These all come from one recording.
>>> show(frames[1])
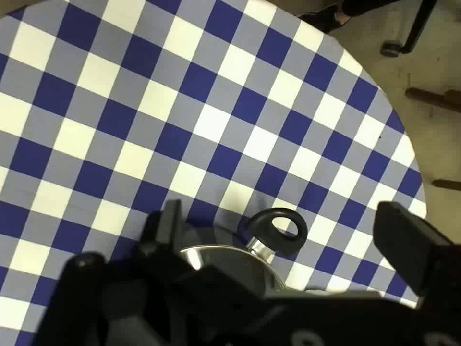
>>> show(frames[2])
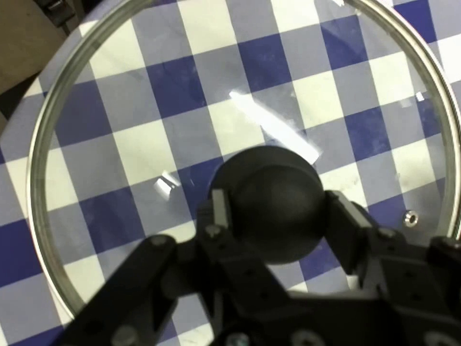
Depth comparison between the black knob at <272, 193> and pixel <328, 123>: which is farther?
Pixel <328, 123>
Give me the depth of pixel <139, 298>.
About 91 millimeters
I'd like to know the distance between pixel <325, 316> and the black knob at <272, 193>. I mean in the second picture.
About 72 millimeters
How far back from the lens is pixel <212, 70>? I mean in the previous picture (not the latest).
About 476 millimeters
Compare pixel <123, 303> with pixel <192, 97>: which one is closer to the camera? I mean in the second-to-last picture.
Pixel <123, 303>
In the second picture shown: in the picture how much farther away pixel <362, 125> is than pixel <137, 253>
About 228 millimeters
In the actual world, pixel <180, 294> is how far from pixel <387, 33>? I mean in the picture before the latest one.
About 1512 millimeters
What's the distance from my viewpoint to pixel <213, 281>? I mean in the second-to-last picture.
About 93 millimeters
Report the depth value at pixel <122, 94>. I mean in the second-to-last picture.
About 450 millimeters
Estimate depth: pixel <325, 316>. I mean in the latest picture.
About 91 millimeters
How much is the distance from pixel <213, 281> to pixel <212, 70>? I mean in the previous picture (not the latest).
About 418 millimeters
